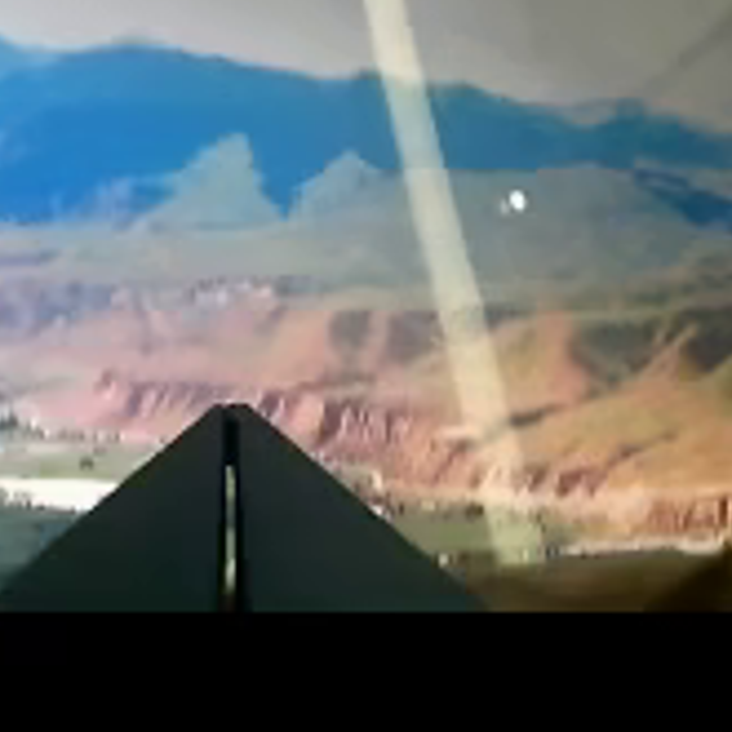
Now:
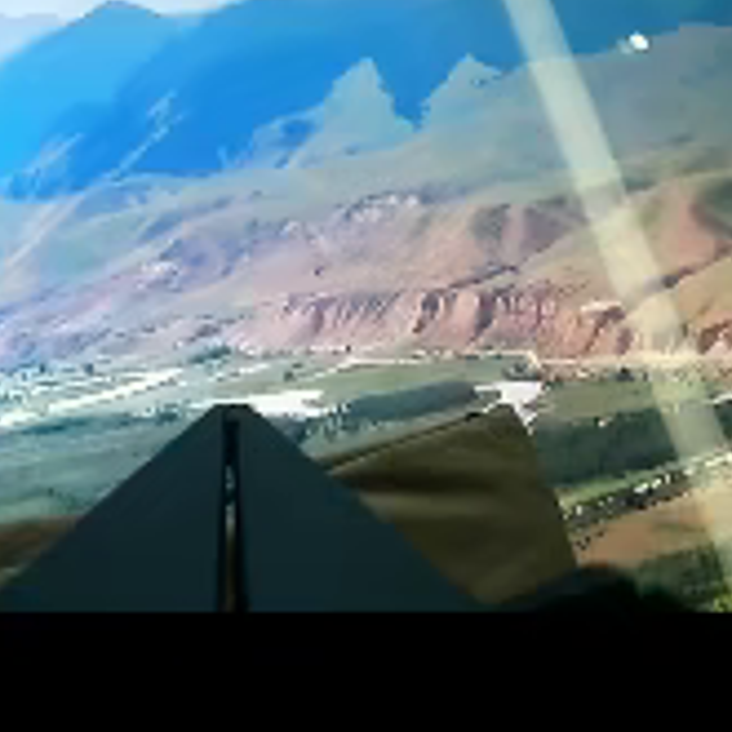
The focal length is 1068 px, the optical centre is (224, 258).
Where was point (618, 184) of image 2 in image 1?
[493, 309]
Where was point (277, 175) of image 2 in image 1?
[115, 238]
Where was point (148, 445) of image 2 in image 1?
out of view
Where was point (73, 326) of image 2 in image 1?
out of view
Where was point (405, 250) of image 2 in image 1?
[249, 345]
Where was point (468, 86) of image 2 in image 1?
[346, 183]
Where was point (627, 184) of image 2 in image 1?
[505, 310]
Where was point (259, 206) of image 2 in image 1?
[87, 268]
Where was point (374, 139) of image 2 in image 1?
[232, 218]
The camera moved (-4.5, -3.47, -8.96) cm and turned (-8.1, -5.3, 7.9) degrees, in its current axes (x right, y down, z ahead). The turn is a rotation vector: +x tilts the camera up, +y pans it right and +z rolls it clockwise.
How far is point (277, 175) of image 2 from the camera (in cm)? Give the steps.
In image 1: (115, 238)
Lens distortion: small
Corrected for the turn = (115, 238) rotated by (8.1, 5.3, -7.9) degrees = (201, 95)
Shift in y = 95 − 175 = -80 px
Pixels from centre = 95 − 258 = -163 px
Depth = (focal length × move down − pixels from centre × move ahead) / shift = (1068 × (-3.47) − (-163) × (-8.96)) / (-80) = (-3705.96 − 1460.48) / (-80) = -5166.44 / (-80) = 64.6 cm
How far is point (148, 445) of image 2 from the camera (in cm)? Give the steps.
In image 1: out of view, so can't triangulate
Depth ≈ 56.0 cm
